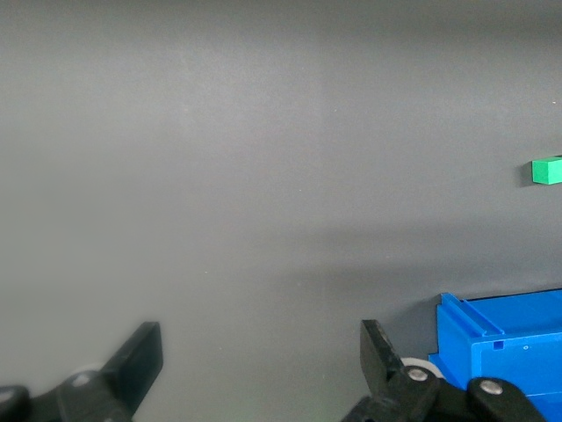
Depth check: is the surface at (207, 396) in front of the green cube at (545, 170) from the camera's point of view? no
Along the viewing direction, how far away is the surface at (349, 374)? about 24.1 inches
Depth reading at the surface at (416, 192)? about 21.6 inches
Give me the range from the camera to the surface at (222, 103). about 20.5 inches
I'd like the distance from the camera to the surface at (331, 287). about 22.9 inches
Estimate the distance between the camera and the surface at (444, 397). about 4.0 inches
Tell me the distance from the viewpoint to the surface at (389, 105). about 20.6 inches
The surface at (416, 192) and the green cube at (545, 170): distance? about 7.6 inches
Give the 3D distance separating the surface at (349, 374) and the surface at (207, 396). about 10.3 inches
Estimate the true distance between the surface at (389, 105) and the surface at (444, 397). about 19.3 inches
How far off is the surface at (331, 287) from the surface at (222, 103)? about 13.7 inches
